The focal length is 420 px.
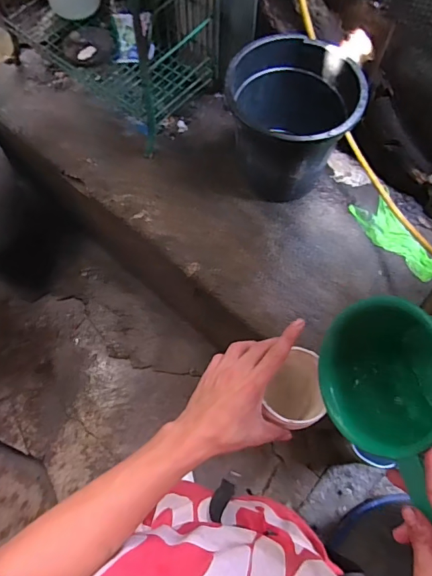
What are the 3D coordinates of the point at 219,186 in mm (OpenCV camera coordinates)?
(10, -275, 1149)

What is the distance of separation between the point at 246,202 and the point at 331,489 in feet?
2.940

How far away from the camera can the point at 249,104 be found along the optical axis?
1.073 meters

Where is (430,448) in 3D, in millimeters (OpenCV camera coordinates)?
(186, 140, 366)

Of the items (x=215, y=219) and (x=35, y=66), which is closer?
(x=215, y=219)

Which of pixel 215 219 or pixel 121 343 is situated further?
pixel 121 343

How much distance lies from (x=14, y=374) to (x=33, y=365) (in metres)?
0.066

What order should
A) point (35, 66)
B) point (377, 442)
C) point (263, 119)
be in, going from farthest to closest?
point (35, 66), point (263, 119), point (377, 442)

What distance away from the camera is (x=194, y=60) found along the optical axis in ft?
3.785

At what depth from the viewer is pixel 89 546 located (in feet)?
1.132

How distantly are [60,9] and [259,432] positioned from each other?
138.4cm

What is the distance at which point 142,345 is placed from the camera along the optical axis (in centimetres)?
147.0

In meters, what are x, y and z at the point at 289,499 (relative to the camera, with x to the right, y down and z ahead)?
(0.222, 0.639, 1.261)

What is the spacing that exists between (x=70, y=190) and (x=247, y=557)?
1.303m

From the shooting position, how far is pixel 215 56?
1.166 m

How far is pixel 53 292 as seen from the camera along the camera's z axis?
1556mm

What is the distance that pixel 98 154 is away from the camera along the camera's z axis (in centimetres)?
119.9

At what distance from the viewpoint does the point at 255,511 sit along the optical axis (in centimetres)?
50.8

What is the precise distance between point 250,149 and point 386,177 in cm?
39.3

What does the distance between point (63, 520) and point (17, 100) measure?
4.269 feet

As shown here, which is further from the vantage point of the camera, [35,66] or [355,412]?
[35,66]

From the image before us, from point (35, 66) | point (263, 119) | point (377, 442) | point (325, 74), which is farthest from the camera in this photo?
point (35, 66)

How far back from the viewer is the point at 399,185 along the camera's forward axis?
110.7cm
